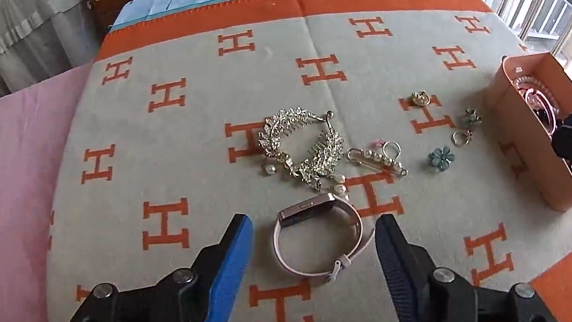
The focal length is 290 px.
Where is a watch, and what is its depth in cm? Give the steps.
Position in the image: (323, 203)
Edge pixels: (289, 206), (346, 267)
Span in the image = √((346 − 289)² + (267 − 206)²) = 83 px
Real span ≈ 6.0 cm
Distance = focal length × real span ÷ span in the image = 290 × 6.0 ÷ 83 = 21.0 cm
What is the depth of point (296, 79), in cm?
29.8
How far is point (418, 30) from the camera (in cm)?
35.4
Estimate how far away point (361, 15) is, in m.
0.37
